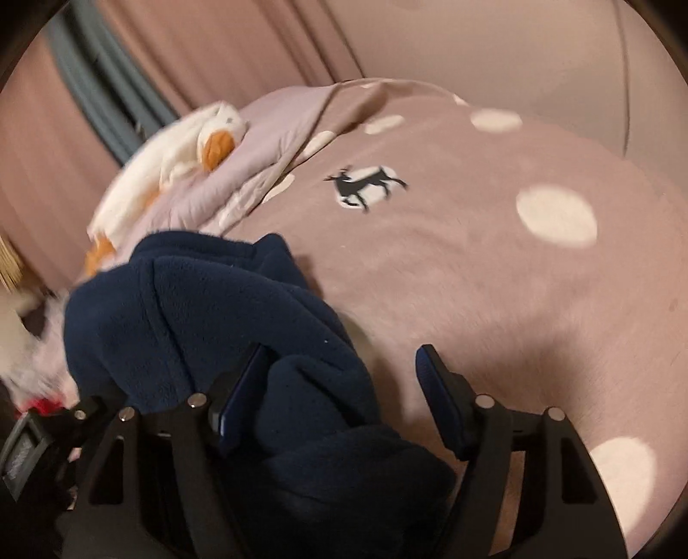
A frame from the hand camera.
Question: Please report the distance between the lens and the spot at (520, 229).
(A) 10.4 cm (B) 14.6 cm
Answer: B

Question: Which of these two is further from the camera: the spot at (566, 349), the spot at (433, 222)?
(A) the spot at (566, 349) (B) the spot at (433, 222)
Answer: B

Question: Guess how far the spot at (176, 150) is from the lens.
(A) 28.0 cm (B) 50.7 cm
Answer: B

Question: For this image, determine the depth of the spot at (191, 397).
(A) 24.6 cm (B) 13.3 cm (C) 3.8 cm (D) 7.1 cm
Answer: D

